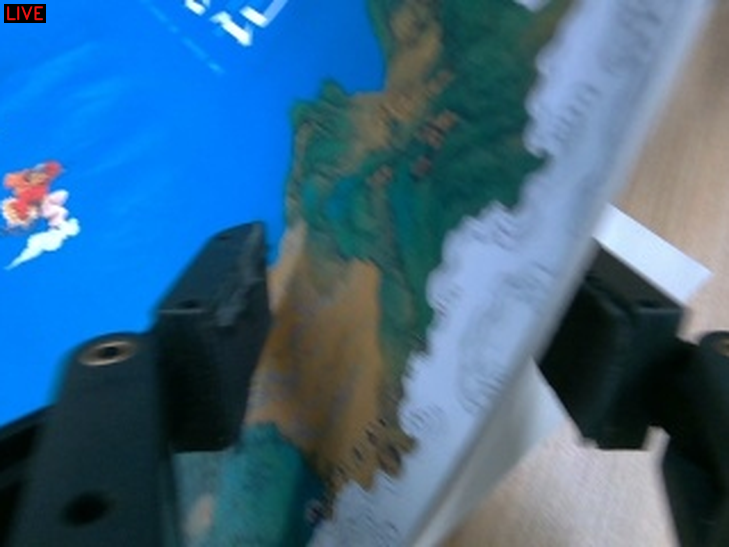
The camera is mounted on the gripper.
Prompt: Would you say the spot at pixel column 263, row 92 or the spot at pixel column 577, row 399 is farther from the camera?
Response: spot at pixel column 263, row 92

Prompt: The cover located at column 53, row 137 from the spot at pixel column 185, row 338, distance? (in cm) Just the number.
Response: 12.0

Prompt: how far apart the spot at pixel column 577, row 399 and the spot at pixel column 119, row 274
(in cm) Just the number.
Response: 11.1

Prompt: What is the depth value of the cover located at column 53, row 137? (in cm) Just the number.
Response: 14.9

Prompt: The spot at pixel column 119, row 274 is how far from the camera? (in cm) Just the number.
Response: 12.8

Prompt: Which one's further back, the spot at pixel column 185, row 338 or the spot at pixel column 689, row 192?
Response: spot at pixel column 689, row 192

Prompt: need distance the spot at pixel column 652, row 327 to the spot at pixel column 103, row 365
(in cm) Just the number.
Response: 7.1

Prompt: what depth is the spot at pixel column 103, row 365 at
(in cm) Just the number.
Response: 6.2

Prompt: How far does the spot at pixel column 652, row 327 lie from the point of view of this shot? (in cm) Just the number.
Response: 6.4

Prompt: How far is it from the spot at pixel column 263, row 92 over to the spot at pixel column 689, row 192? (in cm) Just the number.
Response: 13.8

